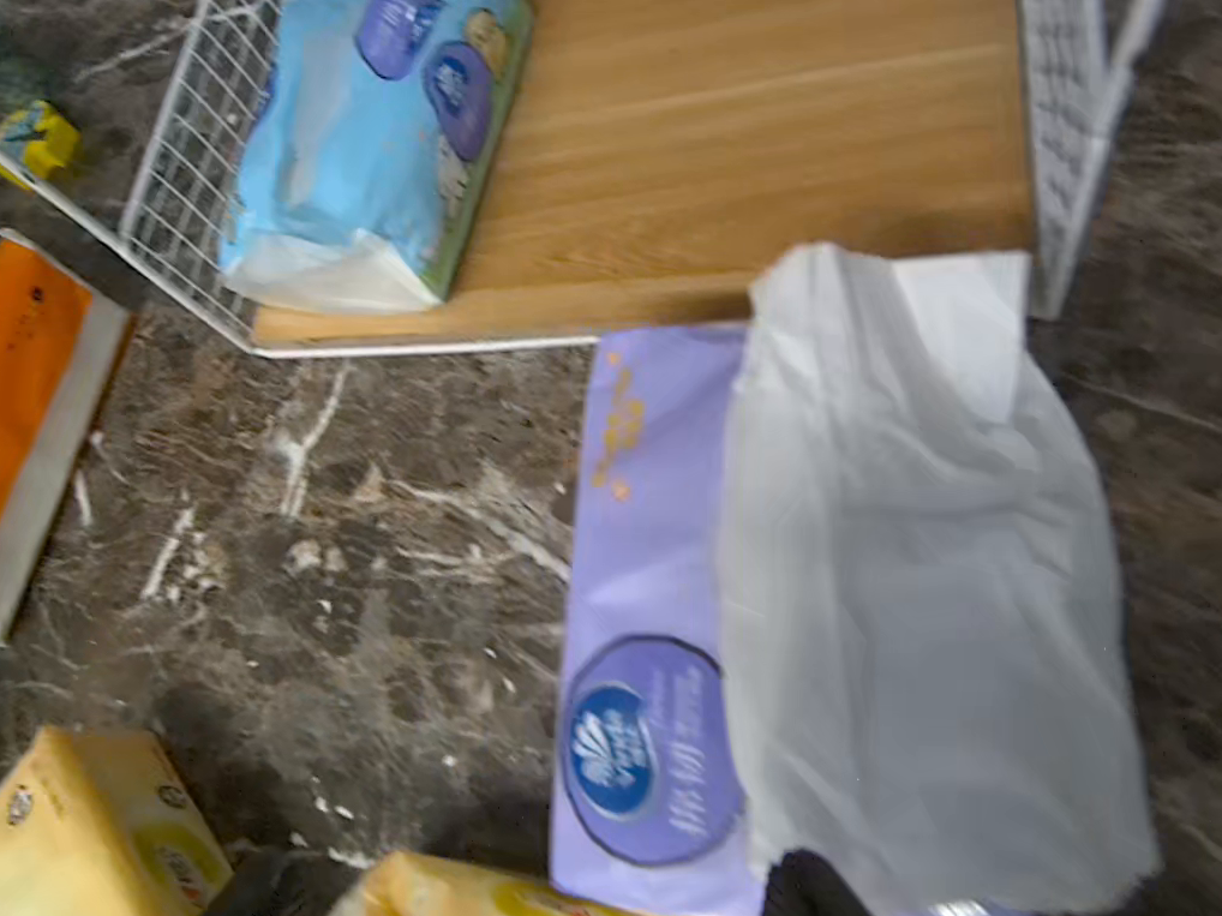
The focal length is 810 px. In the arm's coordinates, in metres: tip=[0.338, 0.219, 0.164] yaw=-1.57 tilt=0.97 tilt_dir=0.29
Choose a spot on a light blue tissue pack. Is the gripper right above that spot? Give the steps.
Light blue tissue pack: at (402, 33)
Going straight down, the gripper lands at: (690, 864)
Gap right in the picture ≈ -0.093 m
Gap up in the picture ≈ 0.272 m
Picture right, in the arm's axes = (cos(yaw), sin(yaw)) = (cos(-1.57), sin(-1.57)) = (0.001, -1.000)
Picture up, in the arm's axes = (-sin(yaw), cos(yaw)) = (1.000, 0.001)
Move = gap right · picture right + gap up · picture up = -0.093 · (0.001, -1.000) + 0.272 · (1.000, 0.001) = (0.272, 0.093) m
Goal = tip + move = (0.338, 0.219) + (0.272, 0.093) = (0.610, 0.312) m
Length of the move = √(0.272² + 0.093²) = 0.287 m
Lined up (within 0.02 m)? 0.287 ≥ 0.02, so no
